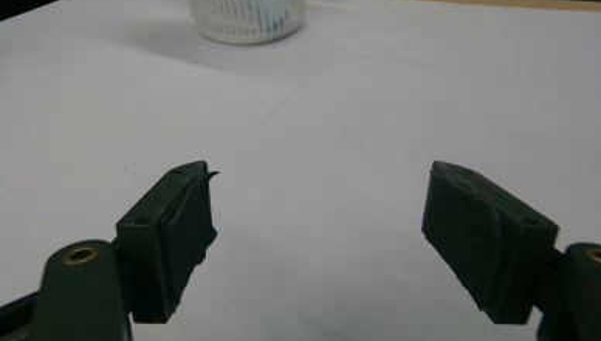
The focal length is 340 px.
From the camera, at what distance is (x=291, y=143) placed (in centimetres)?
22.4

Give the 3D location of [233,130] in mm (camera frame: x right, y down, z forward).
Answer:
(-48, -28, 239)

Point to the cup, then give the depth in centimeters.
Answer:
(245,13), 31.2 centimeters

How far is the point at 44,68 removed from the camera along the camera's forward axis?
0.34 m

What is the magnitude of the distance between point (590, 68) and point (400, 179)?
0.646 feet

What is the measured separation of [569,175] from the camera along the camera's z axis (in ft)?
0.62

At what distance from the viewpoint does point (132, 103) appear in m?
0.28

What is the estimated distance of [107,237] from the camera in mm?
178

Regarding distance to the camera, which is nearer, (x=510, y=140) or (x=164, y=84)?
(x=510, y=140)

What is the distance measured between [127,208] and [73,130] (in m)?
0.11

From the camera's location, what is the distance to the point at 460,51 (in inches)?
11.69

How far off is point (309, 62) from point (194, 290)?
0.22 m

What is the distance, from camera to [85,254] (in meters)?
0.07

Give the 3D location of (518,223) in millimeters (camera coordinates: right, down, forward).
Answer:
(45, 11, 70)

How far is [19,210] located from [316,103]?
20.6 cm

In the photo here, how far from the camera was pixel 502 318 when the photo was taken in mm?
77

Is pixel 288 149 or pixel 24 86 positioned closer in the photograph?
pixel 288 149

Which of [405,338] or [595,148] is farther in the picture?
[595,148]
